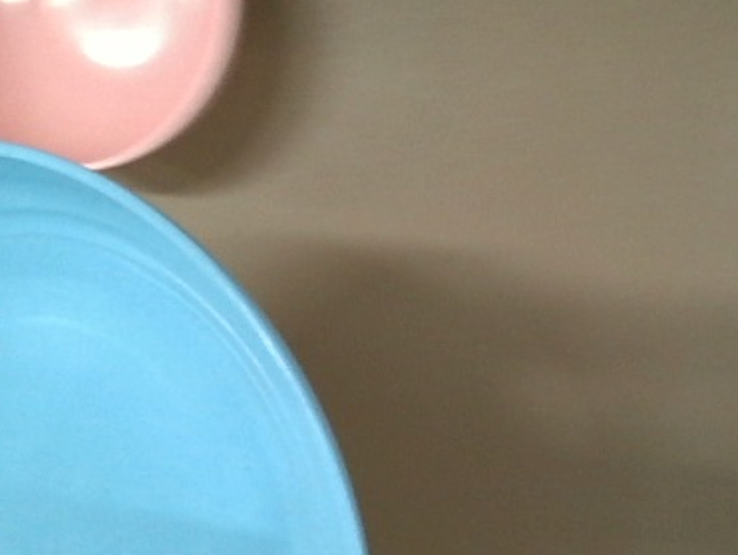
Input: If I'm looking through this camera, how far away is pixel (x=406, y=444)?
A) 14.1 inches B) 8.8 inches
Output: A) 14.1 inches
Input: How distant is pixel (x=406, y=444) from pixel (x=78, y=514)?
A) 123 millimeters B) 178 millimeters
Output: B) 178 millimeters
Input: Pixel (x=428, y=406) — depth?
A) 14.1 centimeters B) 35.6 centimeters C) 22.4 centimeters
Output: B) 35.6 centimeters
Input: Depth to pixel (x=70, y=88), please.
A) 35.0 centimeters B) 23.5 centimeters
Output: A) 35.0 centimeters
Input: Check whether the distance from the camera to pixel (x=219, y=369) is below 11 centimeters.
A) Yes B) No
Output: B) No
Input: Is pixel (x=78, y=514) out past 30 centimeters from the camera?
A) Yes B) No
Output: B) No
